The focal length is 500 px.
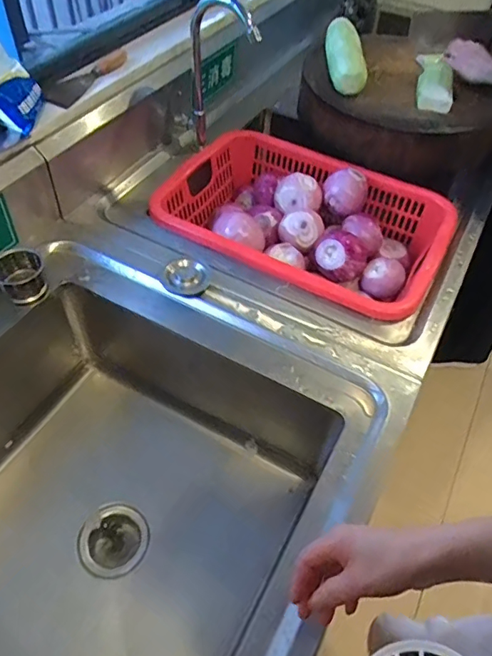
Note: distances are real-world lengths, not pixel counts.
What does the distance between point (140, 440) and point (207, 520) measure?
17.9 cm

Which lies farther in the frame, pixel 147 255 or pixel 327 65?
pixel 327 65

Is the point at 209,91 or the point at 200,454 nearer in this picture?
the point at 200,454

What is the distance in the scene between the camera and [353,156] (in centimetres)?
107.1

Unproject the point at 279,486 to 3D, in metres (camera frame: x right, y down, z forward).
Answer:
(0.057, 0.267, 0.846)

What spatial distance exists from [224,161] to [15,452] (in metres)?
0.684

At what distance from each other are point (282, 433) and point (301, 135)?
73.1 cm

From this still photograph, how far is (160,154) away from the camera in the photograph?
40.75 inches

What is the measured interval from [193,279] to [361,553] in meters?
0.483

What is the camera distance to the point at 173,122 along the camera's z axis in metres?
1.013

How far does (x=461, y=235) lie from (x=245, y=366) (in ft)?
1.537

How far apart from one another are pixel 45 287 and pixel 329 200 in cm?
54.9

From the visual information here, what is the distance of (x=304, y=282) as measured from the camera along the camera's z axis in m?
0.818

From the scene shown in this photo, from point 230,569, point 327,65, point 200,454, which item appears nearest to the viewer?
point 230,569

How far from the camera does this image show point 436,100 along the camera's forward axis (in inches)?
38.49

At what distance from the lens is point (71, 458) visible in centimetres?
84.5

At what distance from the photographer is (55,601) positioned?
731 millimetres

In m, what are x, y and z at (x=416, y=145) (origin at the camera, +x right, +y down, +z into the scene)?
(0.341, -0.367, 1.008)

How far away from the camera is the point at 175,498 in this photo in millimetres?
836

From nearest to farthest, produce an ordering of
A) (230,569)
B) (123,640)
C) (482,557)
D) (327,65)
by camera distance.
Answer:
(482,557) → (123,640) → (230,569) → (327,65)

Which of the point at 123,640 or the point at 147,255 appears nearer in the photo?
the point at 123,640

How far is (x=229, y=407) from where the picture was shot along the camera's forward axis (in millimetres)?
854

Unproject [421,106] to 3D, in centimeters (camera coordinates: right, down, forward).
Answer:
(34.9, -44.1, 100.1)
